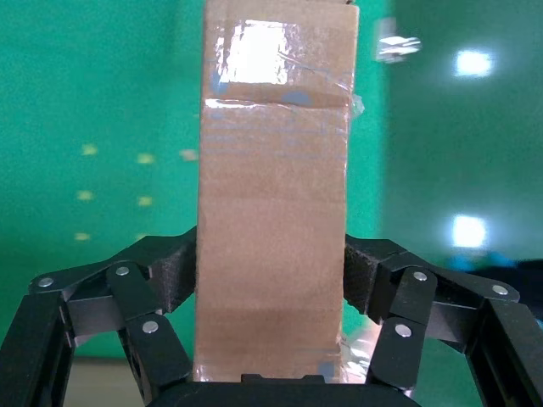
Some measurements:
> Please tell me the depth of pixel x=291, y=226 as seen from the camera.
12.9 centimeters
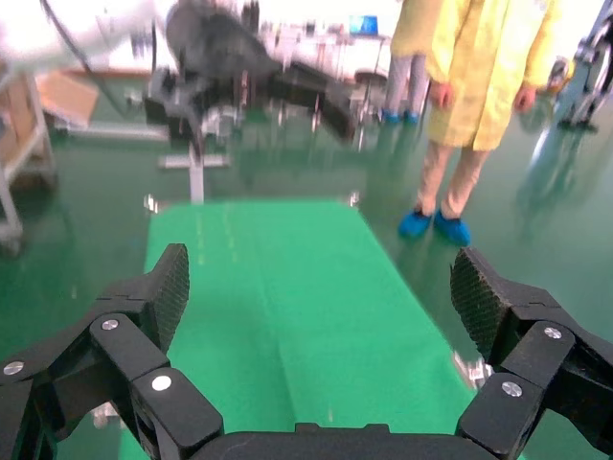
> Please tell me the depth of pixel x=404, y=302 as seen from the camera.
81.8 centimeters
